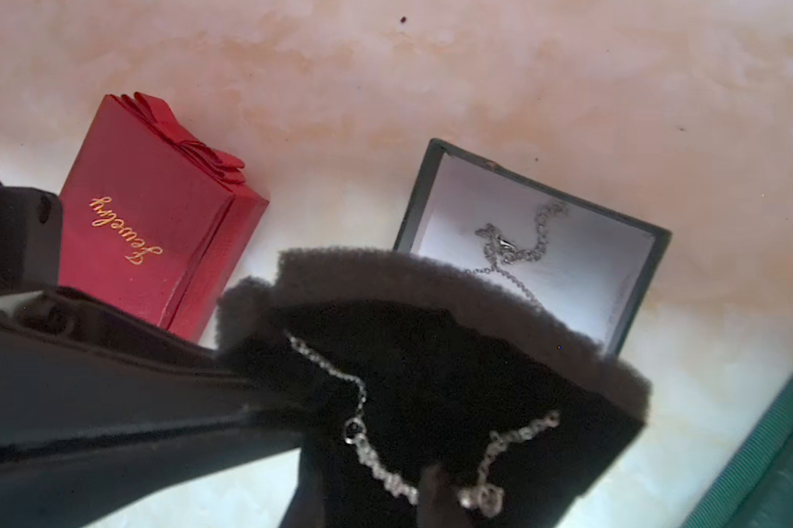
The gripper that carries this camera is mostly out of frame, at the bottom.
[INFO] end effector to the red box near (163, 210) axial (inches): 5.2
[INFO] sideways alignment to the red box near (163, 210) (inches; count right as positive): -3.4
